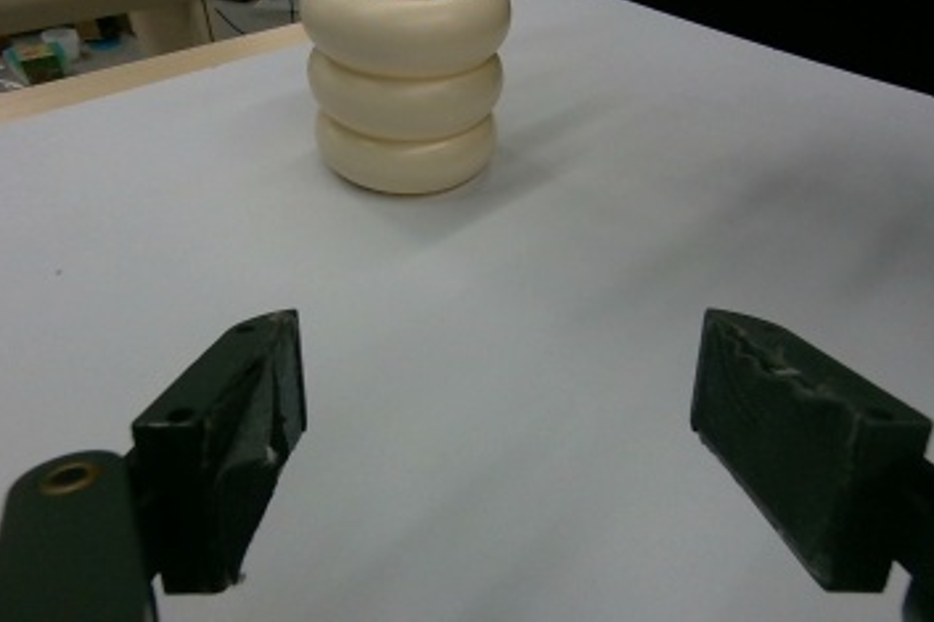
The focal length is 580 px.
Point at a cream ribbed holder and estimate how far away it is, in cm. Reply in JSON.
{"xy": [403, 64], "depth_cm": 25.7}
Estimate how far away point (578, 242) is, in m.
0.297
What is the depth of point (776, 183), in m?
0.345
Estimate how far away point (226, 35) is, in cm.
166.2
